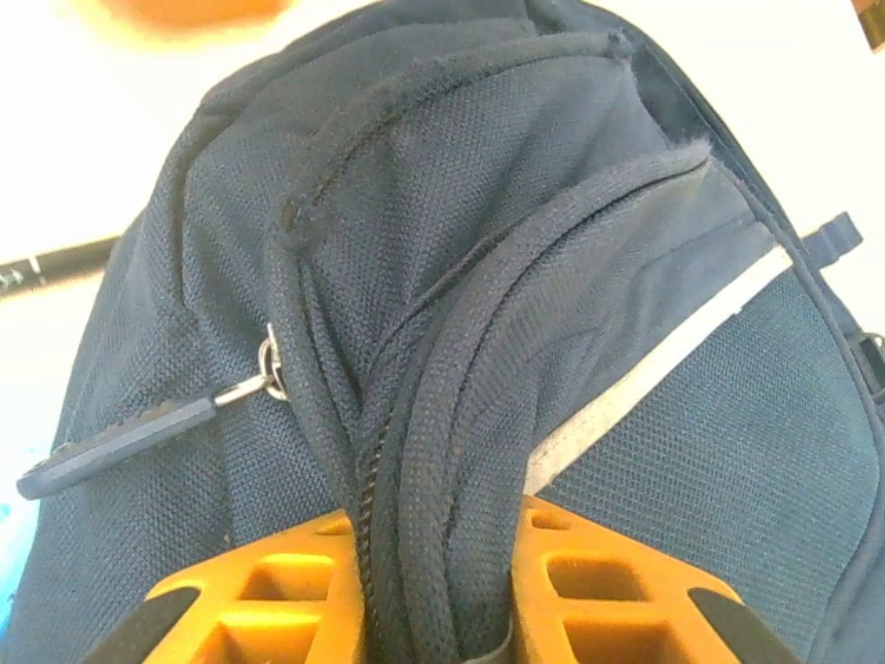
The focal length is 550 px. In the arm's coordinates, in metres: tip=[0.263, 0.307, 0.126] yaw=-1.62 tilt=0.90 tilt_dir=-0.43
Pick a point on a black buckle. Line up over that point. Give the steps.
Black buckle: pixel (867, 346)
Where the gripper would land: (307, 525)
Gap right in the image ≈ 0.244 m
Gap up in the image ≈ 0.081 m
Image right, in the arm's axes = (cos(yaw), sin(yaw)) = (cos(-1.62), sin(-1.62)) = (-0.049, -0.999)
Image up, in the arm's axes = (-sin(yaw), cos(yaw)) = (0.999, -0.049)
Move = gap right * image right + gap up * image up = 0.244 * (-0.049, -0.999) + 0.081 * (0.999, -0.049) = (0.069, -0.248) m
Goal = tip + move = (0.263, 0.307) + (0.069, -0.248) = (0.332, 0.059) m
Distance to move = sqrt(0.069^2 + (-0.248)^2) = 0.257 m
Lined up to begin with (within 0.02 m)? 0.257 >= 0.02, so no
